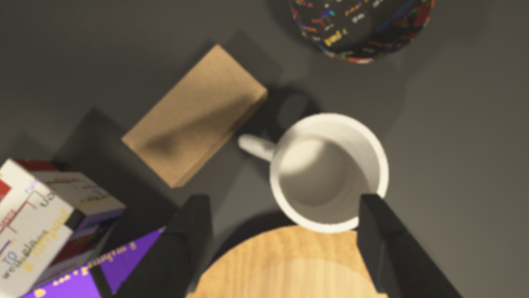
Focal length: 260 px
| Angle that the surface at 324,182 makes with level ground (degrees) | 0 |
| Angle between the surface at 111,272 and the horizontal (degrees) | 90 |
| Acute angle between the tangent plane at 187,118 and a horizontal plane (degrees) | 0 |
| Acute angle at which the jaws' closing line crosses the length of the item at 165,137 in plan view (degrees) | 46 |
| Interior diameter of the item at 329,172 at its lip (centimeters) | 6.4 |
